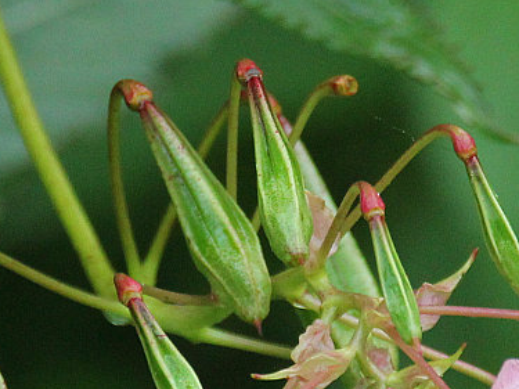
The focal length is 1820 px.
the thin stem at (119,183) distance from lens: 7.1 inches
